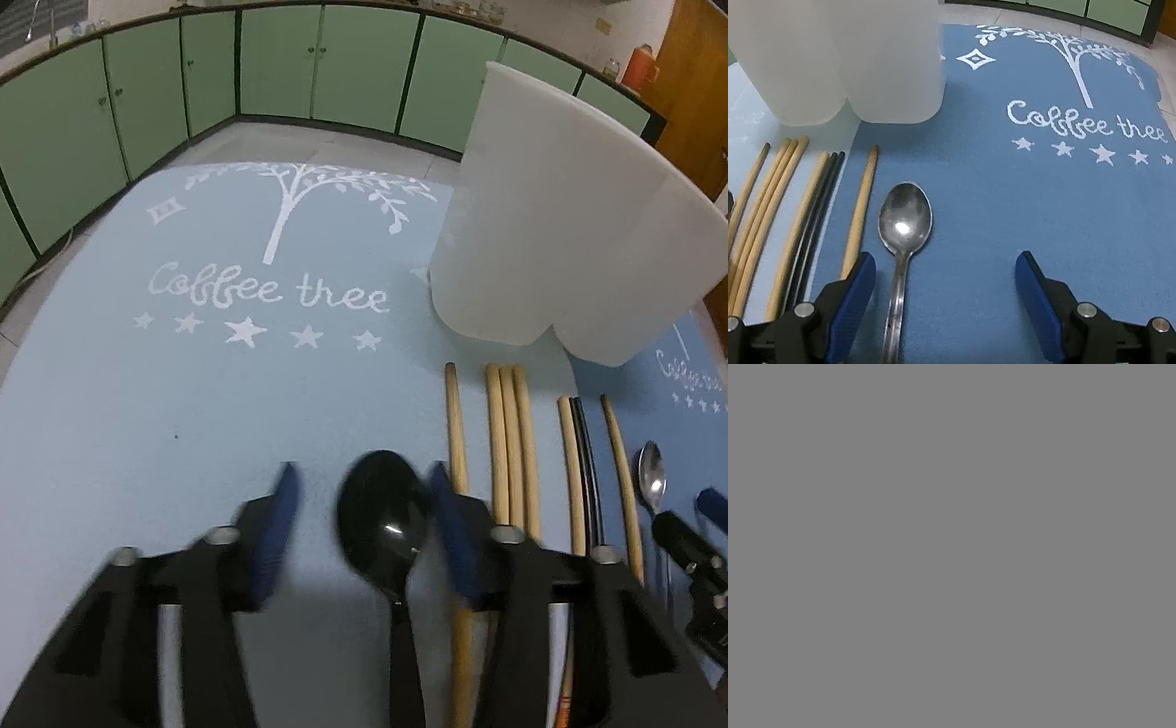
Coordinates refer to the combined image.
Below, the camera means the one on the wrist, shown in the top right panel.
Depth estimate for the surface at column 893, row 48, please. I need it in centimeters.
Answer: 13.4 centimeters
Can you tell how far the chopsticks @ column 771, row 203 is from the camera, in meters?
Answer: 0.147 meters
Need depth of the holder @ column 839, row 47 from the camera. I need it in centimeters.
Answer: 13.8 centimeters
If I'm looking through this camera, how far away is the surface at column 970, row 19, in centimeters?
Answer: 135.6 centimeters
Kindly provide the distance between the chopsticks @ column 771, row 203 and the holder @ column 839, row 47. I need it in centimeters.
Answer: 10.7 centimeters
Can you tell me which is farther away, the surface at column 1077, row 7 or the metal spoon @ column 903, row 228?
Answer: the surface at column 1077, row 7
